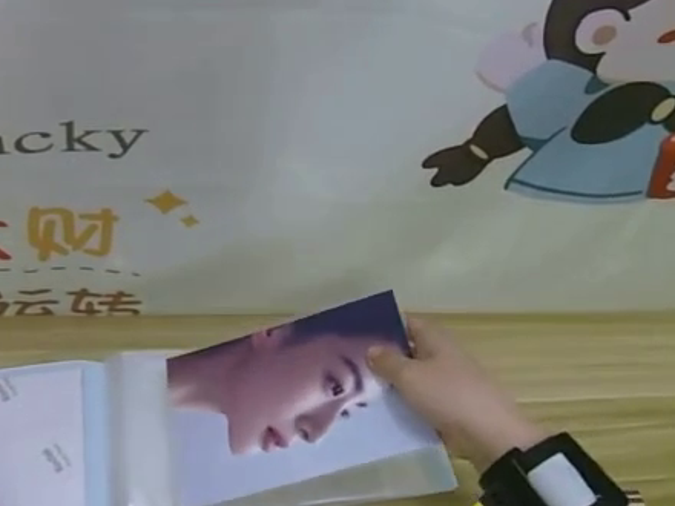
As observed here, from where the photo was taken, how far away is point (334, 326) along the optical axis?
0.574m

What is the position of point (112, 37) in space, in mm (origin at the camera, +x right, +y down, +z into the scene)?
(-117, -125, 407)

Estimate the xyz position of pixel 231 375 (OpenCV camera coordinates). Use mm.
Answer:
(-76, 97, 569)

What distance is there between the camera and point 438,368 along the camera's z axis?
48.7 cm

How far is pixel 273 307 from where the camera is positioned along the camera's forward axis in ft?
2.167

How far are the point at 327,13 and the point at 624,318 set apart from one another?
18.19 inches

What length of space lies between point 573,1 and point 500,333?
336 millimetres

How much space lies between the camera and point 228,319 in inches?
26.48

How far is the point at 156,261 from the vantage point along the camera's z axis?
60.1 cm

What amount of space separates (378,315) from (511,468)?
0.167 m

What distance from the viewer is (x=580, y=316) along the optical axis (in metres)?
0.720

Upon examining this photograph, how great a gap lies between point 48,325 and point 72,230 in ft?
0.412

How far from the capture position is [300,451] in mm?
520

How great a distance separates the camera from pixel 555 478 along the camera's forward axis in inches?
16.68

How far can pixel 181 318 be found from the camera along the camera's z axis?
671 millimetres

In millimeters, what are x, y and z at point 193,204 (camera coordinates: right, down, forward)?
(-101, -38, 553)
